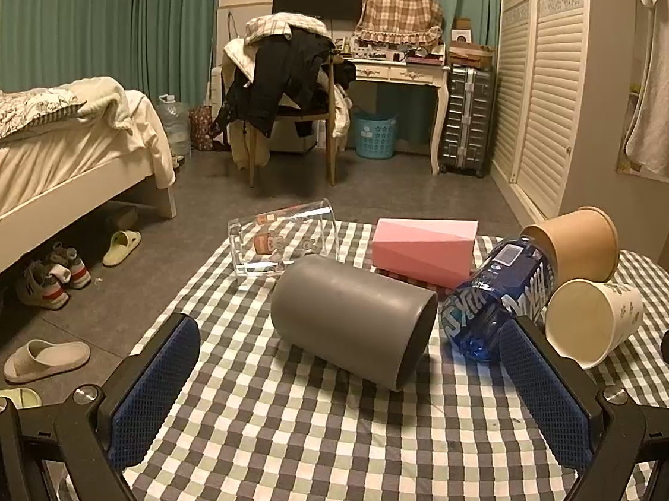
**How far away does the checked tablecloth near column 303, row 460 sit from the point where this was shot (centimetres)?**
17.1 centimetres

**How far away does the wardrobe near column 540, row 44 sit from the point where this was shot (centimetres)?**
155.0 centimetres

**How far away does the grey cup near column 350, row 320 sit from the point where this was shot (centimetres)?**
21.3 centimetres

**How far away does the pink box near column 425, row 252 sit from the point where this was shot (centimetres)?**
32.7 centimetres

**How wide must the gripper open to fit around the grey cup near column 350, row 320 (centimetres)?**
6.6 centimetres

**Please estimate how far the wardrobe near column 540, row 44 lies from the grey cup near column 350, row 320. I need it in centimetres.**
190.6 centimetres

